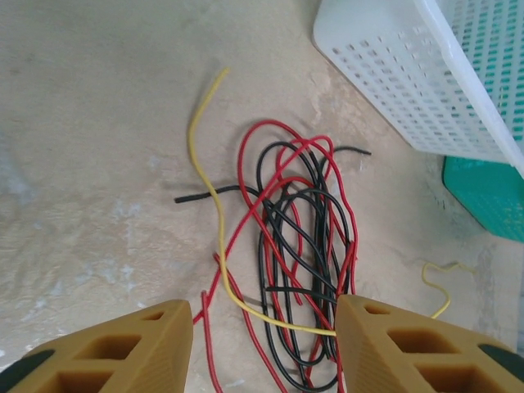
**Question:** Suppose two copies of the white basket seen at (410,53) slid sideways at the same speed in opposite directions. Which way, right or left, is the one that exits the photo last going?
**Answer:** left

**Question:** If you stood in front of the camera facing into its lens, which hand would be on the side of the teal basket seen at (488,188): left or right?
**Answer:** left

